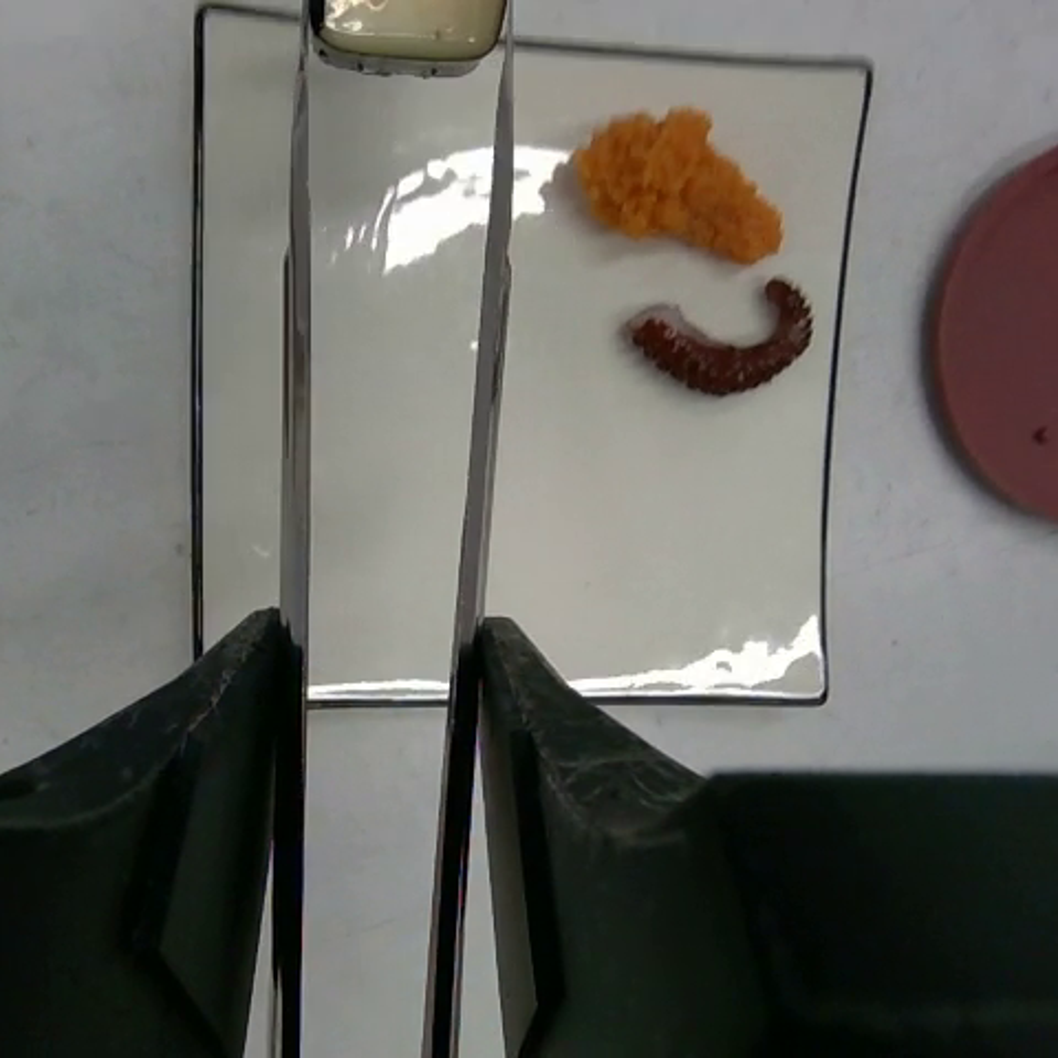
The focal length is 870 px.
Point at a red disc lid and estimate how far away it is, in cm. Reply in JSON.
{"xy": [1037, 309], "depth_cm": 31.3}
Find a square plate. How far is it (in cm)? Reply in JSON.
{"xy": [660, 508], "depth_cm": 29.9}
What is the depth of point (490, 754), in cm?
12.0
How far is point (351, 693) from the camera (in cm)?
28.6
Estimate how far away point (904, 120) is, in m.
0.305
